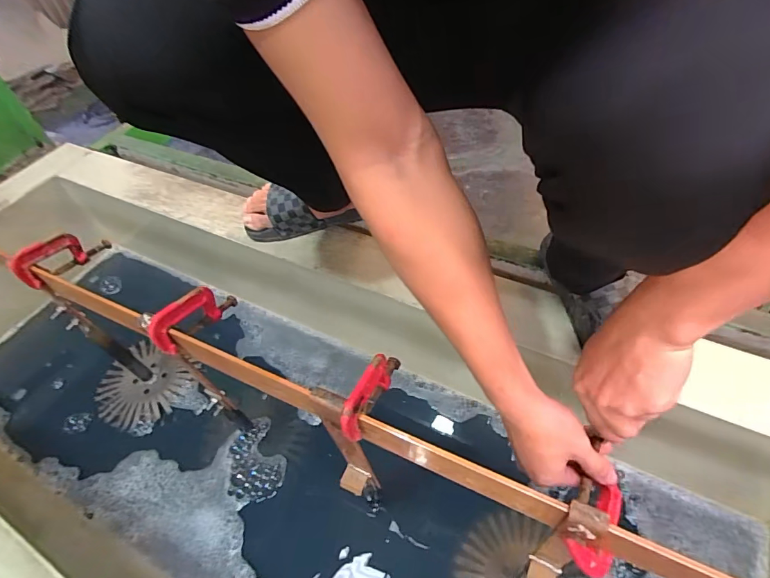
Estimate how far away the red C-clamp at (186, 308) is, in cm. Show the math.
Edge pixels: (162, 352), (230, 296)
Physical span ≈ 11.4 cm
Span in the image = √((230 - 162)² + (352 - 296)²) = 88 px
Focal length ≈ 420 px
Depth = focal length × physical span / span in the image = 420 × 11.4 / 88 = 54.4 cm
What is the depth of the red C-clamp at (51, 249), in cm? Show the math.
Edge pixels: (28, 286), (105, 241)
Physical span ≈ 13.7 cm
Span in the image = √((105 - 28)² + (286 - 241)²) = 89 px
Depth = focal length × physical span / span in the image = 420 × 13.7 / 89 = 64.7 cm
